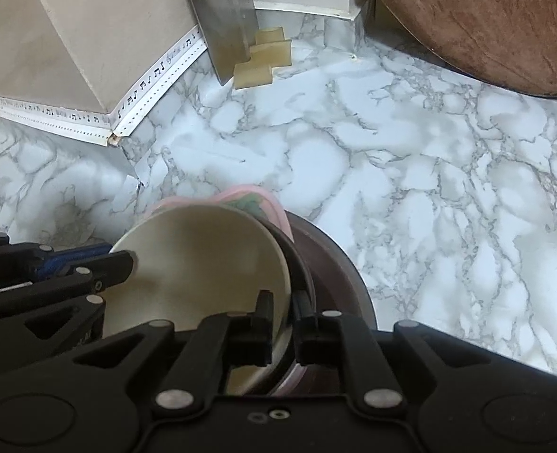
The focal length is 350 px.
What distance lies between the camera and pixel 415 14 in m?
0.311

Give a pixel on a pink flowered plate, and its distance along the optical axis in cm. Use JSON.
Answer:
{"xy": [250, 196], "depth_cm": 21.8}

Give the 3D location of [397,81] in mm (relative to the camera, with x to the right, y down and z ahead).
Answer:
(135, -164, 362)

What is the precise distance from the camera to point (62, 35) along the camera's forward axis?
0.205 m

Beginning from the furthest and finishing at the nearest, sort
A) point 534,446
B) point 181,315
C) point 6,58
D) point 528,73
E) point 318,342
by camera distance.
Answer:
point 528,73
point 6,58
point 181,315
point 318,342
point 534,446

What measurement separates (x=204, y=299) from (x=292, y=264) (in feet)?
0.185

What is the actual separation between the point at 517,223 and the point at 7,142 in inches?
26.73

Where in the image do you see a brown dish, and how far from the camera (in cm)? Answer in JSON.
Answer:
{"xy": [335, 272], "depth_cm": 20.3}

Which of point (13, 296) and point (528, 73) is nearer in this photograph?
point (13, 296)

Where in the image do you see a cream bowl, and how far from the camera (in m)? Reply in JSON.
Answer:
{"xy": [192, 266], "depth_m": 0.186}

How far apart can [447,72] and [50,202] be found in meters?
0.494

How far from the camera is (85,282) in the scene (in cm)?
13.8

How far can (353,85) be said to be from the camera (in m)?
0.366

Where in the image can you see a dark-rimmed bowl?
(304,272)

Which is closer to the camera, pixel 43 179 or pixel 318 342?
pixel 318 342

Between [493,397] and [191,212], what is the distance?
159 mm

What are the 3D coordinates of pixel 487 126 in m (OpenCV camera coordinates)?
(0.222, -0.104, 0.316)

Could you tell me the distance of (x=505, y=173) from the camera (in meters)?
0.286

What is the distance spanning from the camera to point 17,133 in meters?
0.413

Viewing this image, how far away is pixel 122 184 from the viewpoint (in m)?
0.336

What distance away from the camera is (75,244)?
1.014 feet
